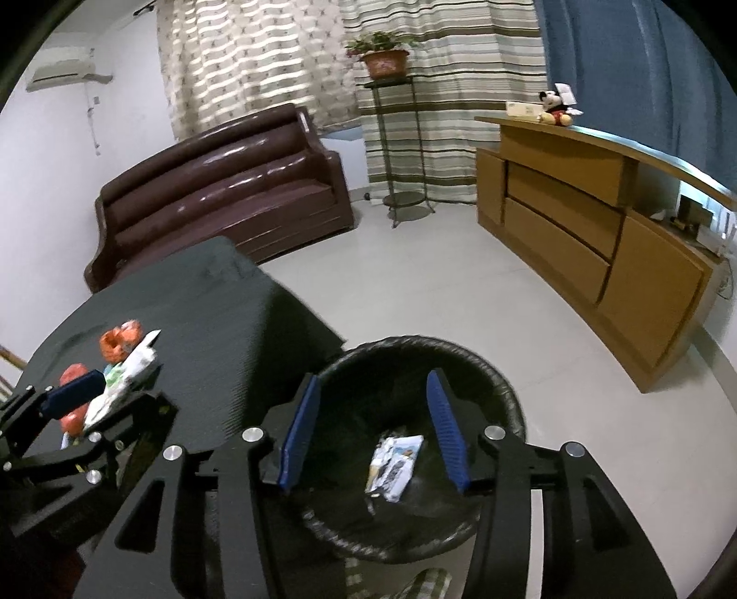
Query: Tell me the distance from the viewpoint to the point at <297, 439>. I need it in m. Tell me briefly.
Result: The camera is separated from the point at <297, 439> by 0.08 metres.
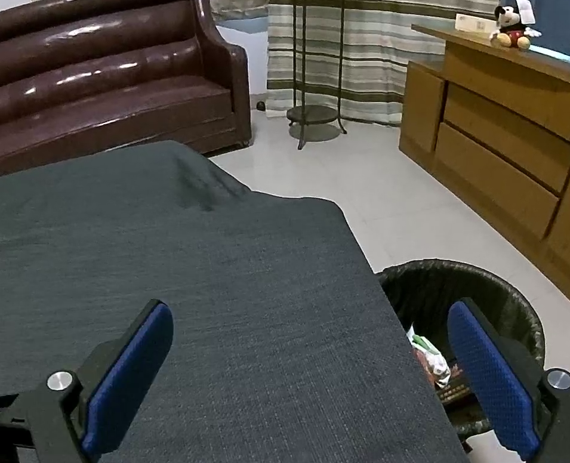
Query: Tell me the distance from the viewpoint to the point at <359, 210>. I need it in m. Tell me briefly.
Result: The camera is separated from the point at <359, 210> by 1.44 metres.
